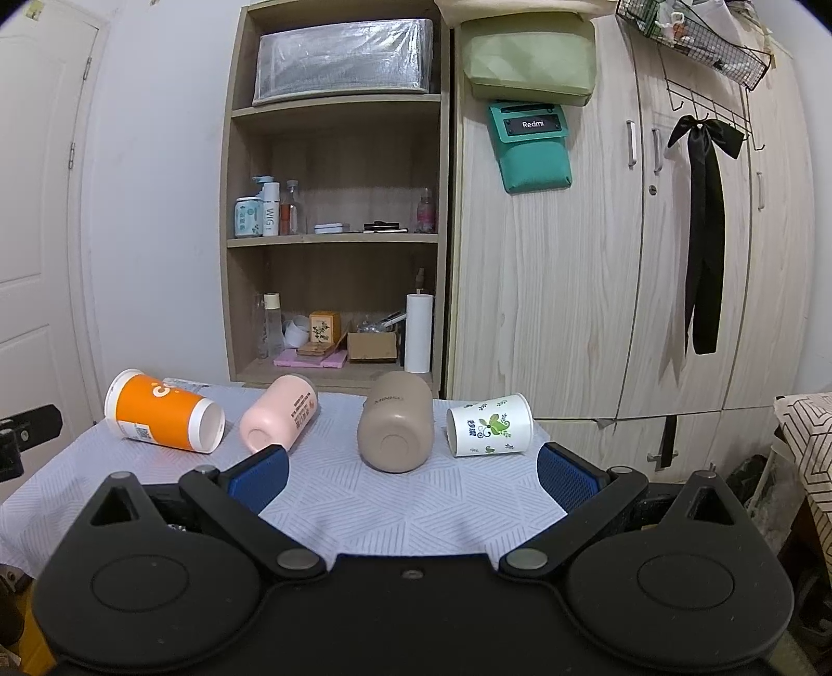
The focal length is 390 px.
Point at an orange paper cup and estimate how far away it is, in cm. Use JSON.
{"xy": [143, 409], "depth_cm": 34.5}
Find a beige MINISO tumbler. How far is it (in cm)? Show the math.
Position in the image: (397, 418)
Opposite edges: (359, 421), (433, 421)
Span in pixels = 433 - 359 = 74 px
True span: about 6.9 cm
Depth = focal length * true span / span in pixels = 390 * 6.9 / 74 = 36.4 cm
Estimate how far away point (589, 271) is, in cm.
68.6
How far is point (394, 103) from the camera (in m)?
0.669
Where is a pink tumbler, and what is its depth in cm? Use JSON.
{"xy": [284, 409], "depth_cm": 38.2}
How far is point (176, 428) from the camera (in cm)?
34.8
